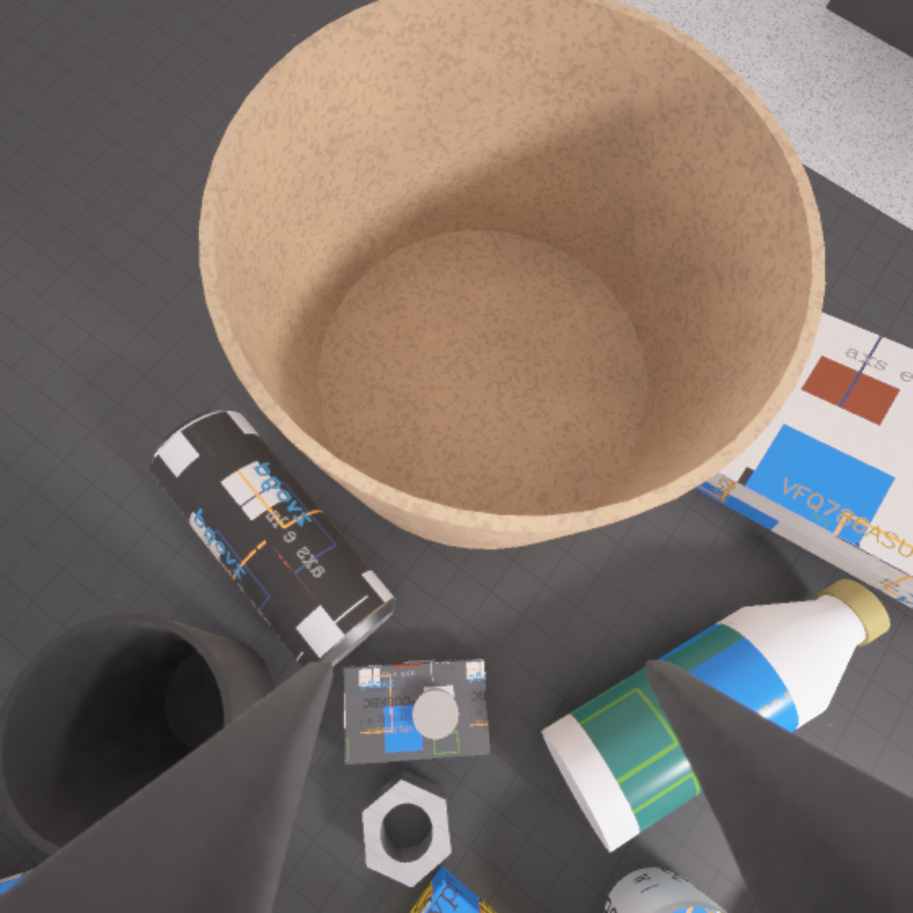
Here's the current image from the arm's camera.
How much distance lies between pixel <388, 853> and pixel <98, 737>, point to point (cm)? 13.7
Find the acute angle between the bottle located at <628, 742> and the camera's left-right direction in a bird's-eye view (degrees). 29
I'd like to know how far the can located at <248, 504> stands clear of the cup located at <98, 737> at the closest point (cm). 1.5
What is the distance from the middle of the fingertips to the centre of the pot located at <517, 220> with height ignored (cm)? 14.9
